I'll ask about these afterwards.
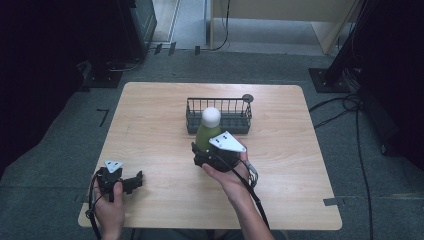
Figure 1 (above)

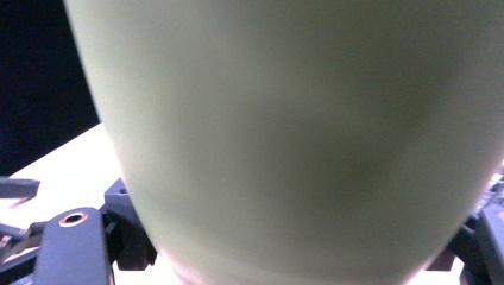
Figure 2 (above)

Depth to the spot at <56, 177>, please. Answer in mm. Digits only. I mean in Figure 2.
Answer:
375
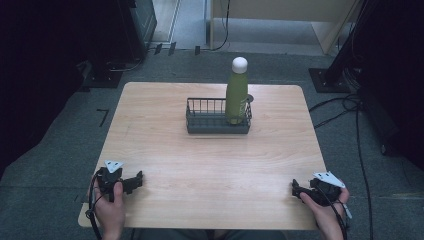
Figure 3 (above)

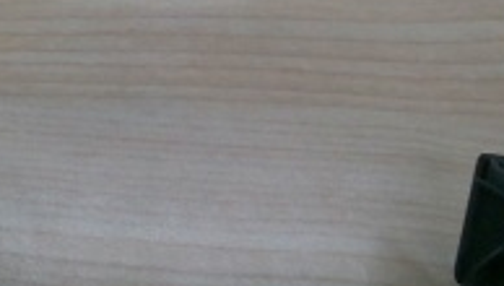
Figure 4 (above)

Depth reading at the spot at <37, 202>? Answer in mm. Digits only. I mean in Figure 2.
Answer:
340
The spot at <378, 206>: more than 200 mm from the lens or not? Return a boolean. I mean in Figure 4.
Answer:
false
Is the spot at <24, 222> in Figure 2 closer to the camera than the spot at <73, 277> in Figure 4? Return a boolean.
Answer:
false
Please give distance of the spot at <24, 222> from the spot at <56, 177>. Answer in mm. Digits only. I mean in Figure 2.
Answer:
78
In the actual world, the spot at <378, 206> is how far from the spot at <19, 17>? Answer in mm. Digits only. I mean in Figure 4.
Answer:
84
